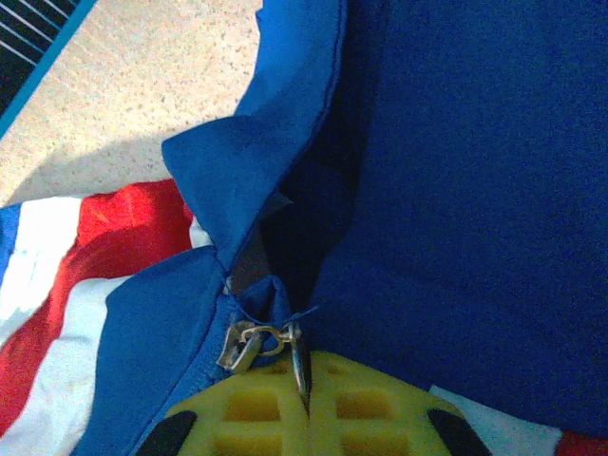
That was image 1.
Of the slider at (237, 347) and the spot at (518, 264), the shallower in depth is the slider at (237, 347).
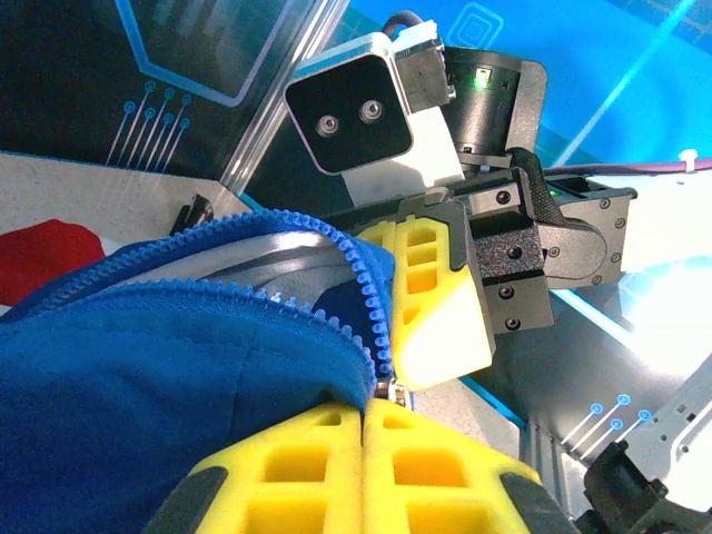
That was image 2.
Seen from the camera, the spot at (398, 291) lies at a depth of 13 cm.
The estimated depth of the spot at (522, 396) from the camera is 75 cm.
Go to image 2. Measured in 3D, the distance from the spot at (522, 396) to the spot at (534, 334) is 11 cm.
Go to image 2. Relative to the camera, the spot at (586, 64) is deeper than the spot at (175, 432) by 58 cm.
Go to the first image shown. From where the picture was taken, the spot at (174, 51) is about 31 cm away.
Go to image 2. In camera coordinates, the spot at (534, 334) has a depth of 73 cm.
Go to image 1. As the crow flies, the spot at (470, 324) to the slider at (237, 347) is 8 cm.
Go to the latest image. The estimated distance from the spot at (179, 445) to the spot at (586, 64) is 78 cm.
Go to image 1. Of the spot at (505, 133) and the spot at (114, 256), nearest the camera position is the spot at (505, 133).
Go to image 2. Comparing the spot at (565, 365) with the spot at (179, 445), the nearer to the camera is the spot at (179, 445).
